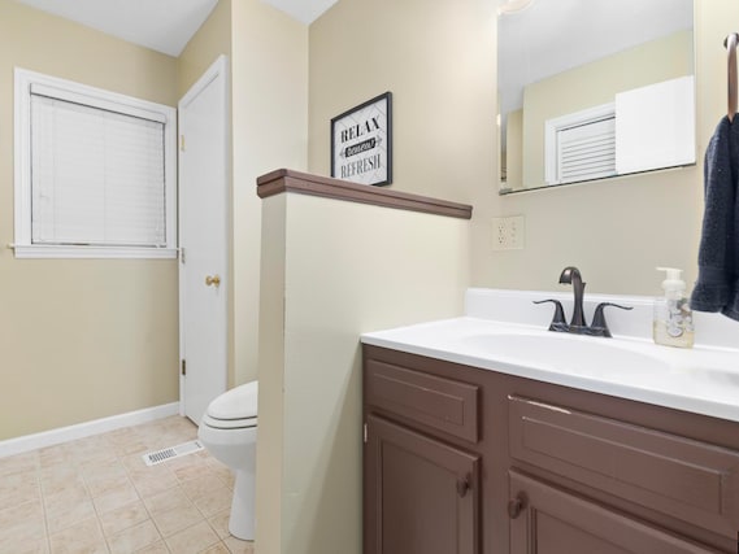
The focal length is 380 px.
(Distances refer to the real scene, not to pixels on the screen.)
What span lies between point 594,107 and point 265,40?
173 cm

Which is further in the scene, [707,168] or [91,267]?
[91,267]

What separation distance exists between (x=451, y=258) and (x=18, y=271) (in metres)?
2.32

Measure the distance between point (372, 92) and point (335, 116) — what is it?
0.29 metres

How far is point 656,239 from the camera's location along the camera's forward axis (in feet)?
3.70

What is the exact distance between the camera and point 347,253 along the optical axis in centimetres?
112

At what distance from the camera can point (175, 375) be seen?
2605mm

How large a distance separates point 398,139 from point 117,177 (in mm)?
1800

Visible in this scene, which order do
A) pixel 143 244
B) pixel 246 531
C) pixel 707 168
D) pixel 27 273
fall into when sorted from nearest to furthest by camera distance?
pixel 707 168
pixel 246 531
pixel 27 273
pixel 143 244

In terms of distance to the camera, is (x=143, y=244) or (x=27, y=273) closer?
(x=27, y=273)

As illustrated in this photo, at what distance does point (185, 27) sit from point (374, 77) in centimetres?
130

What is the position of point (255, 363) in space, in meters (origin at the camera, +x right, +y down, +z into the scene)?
(-0.62, 0.47, 2.06)

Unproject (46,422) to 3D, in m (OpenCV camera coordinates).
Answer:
(-1.85, 0.83, 2.12)

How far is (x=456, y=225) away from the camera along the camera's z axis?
1485 mm

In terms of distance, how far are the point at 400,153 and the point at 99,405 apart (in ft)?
7.63

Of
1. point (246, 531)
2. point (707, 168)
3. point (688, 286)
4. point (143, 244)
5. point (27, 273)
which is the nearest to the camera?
point (707, 168)

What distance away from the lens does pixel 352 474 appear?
3.78 ft

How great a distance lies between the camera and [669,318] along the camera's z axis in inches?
40.9

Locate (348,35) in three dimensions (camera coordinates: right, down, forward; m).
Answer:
(-0.12, -1.29, 2.05)

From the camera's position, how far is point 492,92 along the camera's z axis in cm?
145

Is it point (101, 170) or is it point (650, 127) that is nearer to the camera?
point (650, 127)

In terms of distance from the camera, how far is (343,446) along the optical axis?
1.13m

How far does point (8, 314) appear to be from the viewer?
6.59 ft
